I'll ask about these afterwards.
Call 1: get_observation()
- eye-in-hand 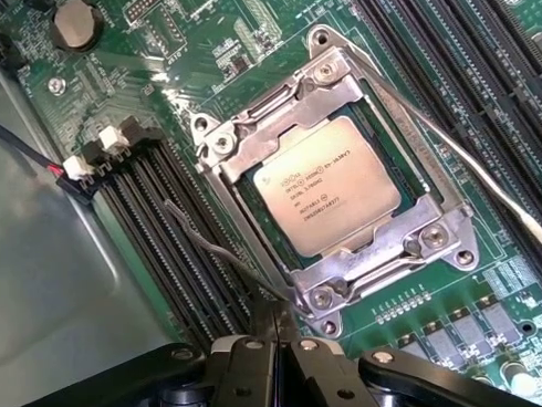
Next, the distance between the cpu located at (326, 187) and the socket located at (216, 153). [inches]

1.8 inches

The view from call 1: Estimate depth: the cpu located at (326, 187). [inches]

6.3 inches

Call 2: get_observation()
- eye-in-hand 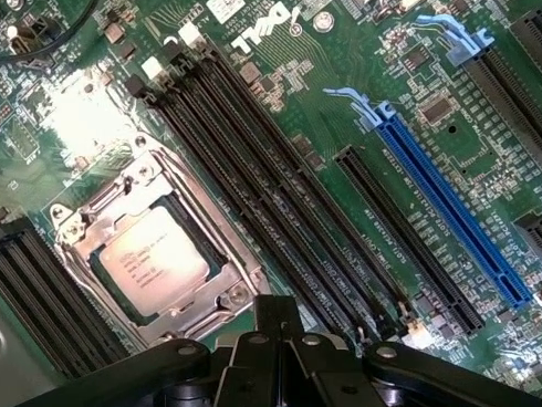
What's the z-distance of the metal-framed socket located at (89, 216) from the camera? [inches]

7.8 inches

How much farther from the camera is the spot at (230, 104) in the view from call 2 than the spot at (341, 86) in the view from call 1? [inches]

1.2 inches

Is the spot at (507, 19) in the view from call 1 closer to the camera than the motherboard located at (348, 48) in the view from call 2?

yes

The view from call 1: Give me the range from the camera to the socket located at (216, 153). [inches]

6.6 inches

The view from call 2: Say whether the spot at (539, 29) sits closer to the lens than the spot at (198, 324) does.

yes

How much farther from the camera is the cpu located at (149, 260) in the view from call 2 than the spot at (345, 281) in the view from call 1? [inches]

1.2 inches

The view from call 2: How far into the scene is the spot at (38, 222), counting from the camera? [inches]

8.2 inches

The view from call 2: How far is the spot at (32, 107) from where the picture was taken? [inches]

7.8 inches

